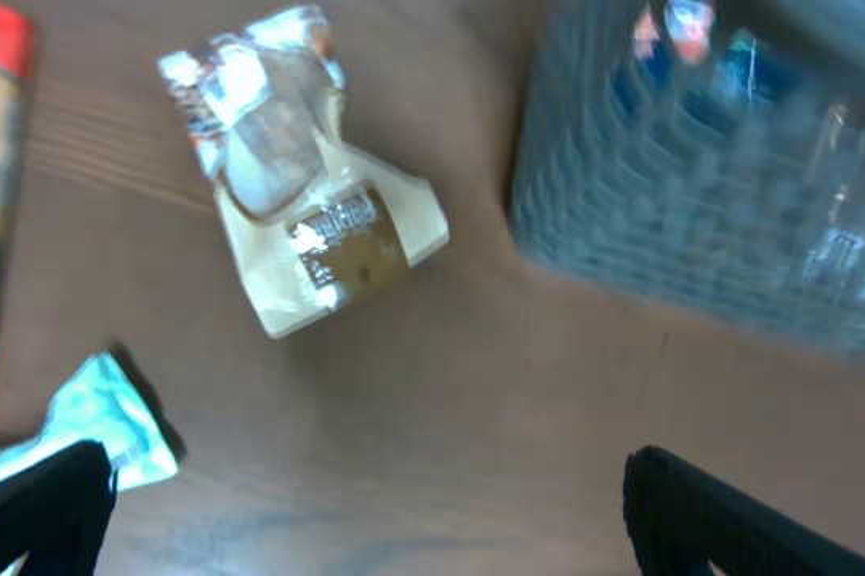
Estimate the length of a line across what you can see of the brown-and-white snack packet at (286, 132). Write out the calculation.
Real span ≈ 22.1 cm
Endpoints: (238, 33), (365, 295)
Span in pixels = √((365 - 238)² + (295 - 33)²) = 291 px
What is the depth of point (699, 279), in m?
0.32
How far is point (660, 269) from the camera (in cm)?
32.7
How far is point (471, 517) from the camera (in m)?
0.34
